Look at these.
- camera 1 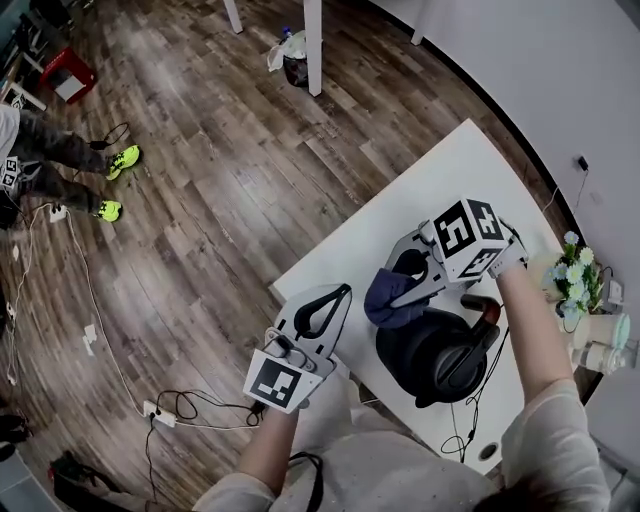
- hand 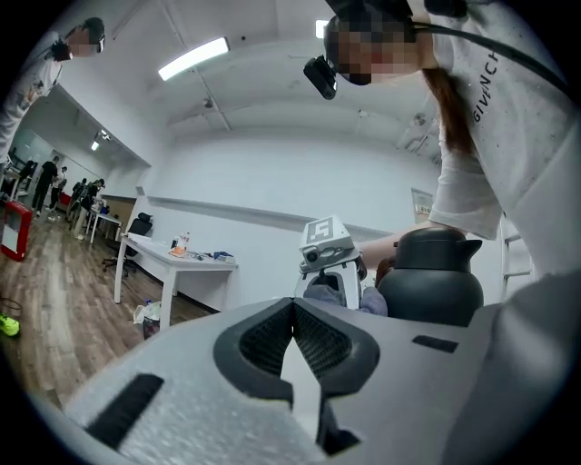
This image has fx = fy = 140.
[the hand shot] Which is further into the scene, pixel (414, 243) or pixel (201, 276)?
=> pixel (201, 276)
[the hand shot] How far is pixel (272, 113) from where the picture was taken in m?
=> about 1.90 meters
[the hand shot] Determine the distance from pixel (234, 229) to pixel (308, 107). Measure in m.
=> about 2.18 meters
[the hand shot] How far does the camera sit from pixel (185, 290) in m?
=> about 1.67 meters
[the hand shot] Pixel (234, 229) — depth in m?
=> about 1.84 meters
